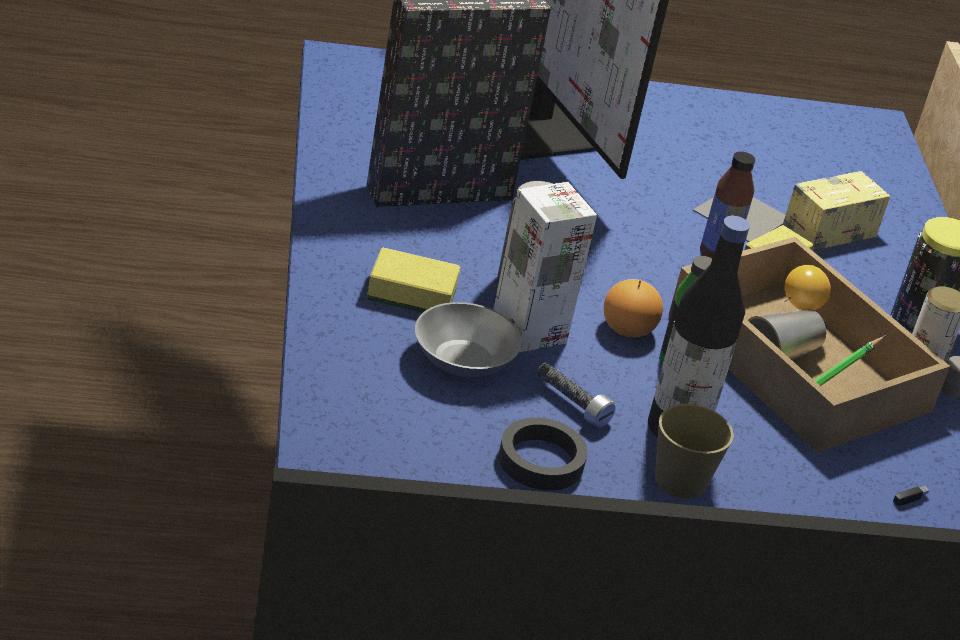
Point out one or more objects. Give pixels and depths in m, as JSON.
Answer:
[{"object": "pencil", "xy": [848, 361], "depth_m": 2.398}]

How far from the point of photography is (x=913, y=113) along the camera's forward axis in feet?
16.266

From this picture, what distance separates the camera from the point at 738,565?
6.490ft

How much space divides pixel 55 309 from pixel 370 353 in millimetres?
1565

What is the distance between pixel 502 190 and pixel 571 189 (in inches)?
12.77

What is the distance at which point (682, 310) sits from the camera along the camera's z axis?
220.1cm

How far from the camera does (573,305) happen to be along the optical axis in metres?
2.380

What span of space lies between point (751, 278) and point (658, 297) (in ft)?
0.610

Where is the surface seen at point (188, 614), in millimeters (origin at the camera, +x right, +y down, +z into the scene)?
(-482, 487, 3148)

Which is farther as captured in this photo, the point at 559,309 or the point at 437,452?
the point at 559,309

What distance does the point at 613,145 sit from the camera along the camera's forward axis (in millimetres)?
2620

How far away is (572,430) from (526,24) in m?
0.576

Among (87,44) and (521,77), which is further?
(87,44)

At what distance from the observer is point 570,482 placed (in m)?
2.194

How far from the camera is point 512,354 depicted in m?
2.334

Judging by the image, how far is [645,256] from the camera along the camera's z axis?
8.552 feet

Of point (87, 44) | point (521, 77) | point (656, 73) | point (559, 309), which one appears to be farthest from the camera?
point (656, 73)

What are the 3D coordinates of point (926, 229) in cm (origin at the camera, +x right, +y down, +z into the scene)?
(58.3, -11.8, 248.5)
